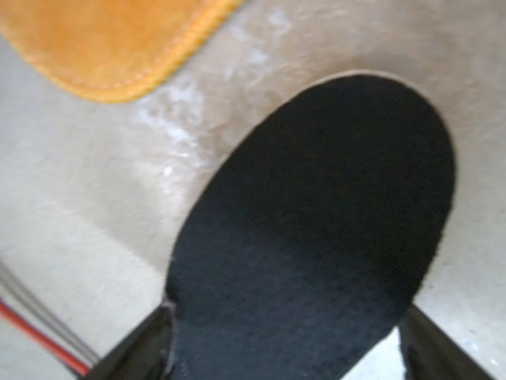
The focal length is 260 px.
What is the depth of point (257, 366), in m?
0.104
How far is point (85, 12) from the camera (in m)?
0.064
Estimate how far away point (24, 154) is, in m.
0.089
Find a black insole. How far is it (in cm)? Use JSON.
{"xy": [314, 206], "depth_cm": 7.8}
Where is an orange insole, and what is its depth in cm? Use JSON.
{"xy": [104, 20], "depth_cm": 6.5}
